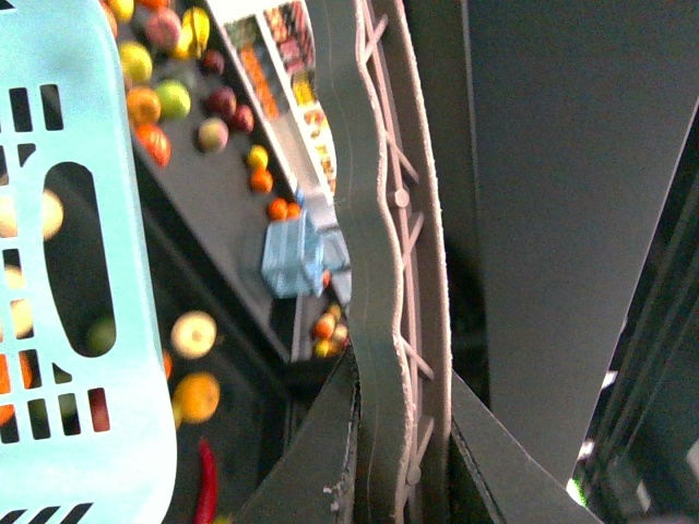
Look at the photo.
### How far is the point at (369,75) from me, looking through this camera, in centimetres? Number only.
7.5

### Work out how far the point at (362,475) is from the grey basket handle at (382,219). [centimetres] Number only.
4.2

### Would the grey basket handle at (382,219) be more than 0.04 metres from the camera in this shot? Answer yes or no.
Yes

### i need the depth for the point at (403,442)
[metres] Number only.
0.066

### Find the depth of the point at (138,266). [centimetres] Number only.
24.1

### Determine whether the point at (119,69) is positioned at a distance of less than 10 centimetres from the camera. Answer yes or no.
No

